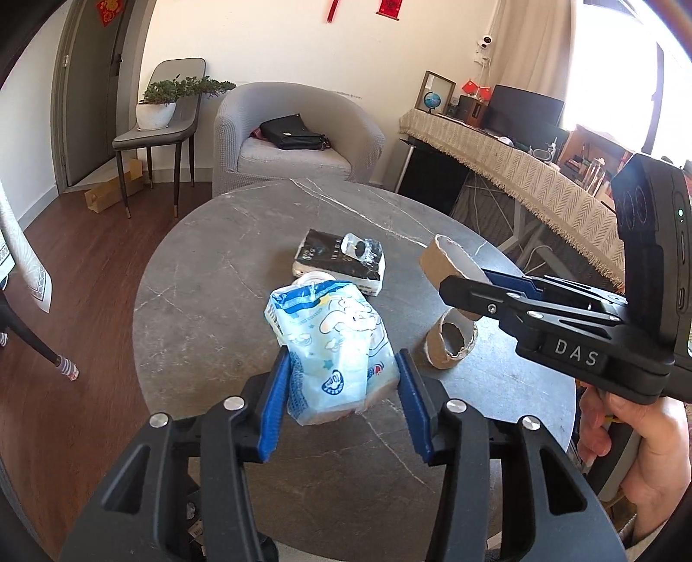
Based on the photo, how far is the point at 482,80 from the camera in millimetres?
1253

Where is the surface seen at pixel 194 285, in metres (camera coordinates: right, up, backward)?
(-0.119, 0.001, -0.189)

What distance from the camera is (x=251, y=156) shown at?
3.016 ft

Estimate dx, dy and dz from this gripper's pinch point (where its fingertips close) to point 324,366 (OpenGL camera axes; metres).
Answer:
(-0.008, 0.000, 0.019)

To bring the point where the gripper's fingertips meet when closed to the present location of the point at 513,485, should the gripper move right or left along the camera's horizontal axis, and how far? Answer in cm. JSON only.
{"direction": "right", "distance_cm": 4.9}

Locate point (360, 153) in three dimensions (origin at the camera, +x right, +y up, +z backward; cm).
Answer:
(7.0, 57.0, -103.9)

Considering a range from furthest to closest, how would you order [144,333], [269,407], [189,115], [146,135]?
1. [189,115]
2. [146,135]
3. [144,333]
4. [269,407]

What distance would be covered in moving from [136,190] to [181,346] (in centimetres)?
171.2

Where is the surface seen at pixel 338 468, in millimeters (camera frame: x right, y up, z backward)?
(-3, -99, -120)

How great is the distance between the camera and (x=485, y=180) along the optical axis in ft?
4.71

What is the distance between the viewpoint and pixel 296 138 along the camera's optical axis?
1.07 meters

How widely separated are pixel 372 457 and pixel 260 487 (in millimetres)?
65

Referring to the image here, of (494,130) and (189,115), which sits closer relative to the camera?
(189,115)

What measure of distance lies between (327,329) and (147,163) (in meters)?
1.76

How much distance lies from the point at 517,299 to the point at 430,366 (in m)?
0.10

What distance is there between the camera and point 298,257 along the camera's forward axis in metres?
0.21

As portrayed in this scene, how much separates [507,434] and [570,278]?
3.850ft

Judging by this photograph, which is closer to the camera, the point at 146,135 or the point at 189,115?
the point at 146,135

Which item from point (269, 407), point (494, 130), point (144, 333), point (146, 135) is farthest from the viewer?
point (494, 130)

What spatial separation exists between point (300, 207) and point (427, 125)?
4.529 feet

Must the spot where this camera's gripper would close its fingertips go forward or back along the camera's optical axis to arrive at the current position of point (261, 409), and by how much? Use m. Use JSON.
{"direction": "back", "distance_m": 0.055}

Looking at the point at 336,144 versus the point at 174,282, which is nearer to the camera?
the point at 174,282

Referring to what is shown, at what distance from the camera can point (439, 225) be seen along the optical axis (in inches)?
15.56

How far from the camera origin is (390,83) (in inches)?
50.85

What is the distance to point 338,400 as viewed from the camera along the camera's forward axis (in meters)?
0.10

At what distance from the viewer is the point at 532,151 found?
71.0 cm

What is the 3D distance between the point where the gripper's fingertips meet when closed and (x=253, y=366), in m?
0.06
